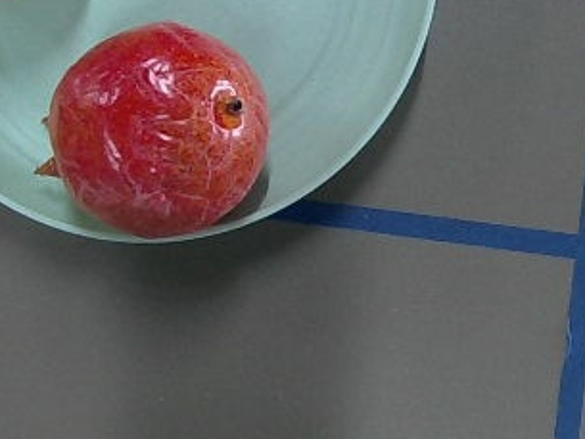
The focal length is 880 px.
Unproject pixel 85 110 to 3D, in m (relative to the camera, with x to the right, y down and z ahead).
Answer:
(-0.072, -0.038, 0.309)

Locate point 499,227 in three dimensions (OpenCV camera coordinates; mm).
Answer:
(87, 3, 370)

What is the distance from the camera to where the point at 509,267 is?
37.0 centimetres

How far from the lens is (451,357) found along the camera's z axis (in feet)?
1.22

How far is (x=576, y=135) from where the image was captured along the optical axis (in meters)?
0.37

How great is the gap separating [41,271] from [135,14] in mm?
118

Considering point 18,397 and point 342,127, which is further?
point 18,397

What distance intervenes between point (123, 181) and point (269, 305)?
0.10 m

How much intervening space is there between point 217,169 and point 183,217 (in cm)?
2.1

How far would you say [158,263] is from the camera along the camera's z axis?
1.257 feet

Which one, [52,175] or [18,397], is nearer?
[52,175]

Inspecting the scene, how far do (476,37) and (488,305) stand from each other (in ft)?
0.37

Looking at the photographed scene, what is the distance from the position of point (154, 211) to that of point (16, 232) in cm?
10.3

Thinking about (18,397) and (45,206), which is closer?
(45,206)

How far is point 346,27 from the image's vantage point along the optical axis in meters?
0.37

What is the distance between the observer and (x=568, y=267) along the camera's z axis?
368 mm

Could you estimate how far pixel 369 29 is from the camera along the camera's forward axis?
36.4cm

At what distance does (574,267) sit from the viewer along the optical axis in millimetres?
367

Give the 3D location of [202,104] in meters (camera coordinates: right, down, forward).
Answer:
(-0.031, -0.040, 0.308)

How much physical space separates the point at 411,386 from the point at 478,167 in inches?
3.78

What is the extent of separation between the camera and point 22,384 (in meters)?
0.39
